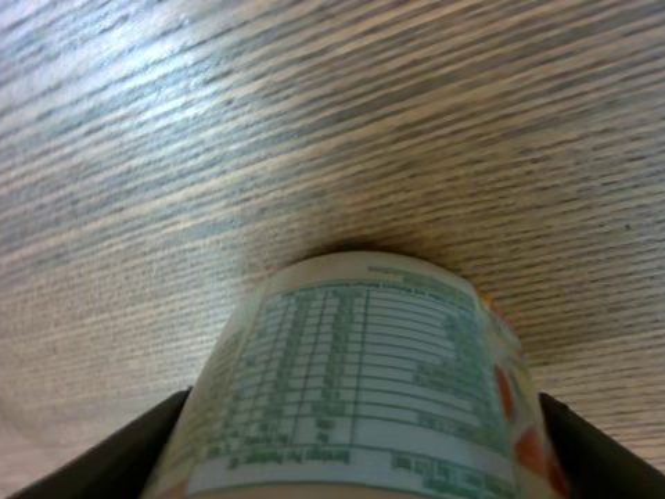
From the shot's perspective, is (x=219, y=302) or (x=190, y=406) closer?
(x=190, y=406)

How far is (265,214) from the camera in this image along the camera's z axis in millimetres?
97

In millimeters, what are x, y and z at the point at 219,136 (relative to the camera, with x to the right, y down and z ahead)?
(-22, -22, 89)

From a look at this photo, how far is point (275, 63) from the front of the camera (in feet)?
0.262

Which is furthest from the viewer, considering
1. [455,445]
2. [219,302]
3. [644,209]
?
[219,302]

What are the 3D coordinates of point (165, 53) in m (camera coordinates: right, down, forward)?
(-0.030, -0.036, 0.083)

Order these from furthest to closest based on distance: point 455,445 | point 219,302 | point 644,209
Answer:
point 219,302, point 644,209, point 455,445

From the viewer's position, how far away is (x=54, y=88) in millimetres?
91

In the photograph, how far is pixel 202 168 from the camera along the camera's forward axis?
0.307 ft

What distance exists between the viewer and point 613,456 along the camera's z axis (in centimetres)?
6.3

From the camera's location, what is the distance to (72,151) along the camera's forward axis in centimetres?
9.8

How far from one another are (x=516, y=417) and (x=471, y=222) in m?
0.037

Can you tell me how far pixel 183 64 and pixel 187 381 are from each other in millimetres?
86

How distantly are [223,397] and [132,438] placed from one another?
16 millimetres

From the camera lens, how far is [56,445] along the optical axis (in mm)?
162

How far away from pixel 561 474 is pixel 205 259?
0.272 ft

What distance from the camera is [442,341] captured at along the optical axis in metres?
0.075

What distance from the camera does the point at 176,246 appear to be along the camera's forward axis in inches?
4.15

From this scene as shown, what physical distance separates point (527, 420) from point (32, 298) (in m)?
0.124

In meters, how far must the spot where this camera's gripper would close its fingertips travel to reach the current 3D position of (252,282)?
0.038

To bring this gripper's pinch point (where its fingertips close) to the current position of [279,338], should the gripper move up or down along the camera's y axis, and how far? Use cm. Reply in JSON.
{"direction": "up", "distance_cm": 1.9}

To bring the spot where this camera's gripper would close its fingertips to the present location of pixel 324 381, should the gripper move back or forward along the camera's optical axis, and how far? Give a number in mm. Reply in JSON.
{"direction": "back", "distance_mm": 28}

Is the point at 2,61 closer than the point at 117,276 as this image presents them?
Yes

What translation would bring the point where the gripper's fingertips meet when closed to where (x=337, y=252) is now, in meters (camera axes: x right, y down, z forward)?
(-0.005, -0.034, 0.001)

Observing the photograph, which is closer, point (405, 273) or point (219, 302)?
point (405, 273)

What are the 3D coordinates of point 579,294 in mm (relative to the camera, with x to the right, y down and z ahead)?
(53, 10, 92)
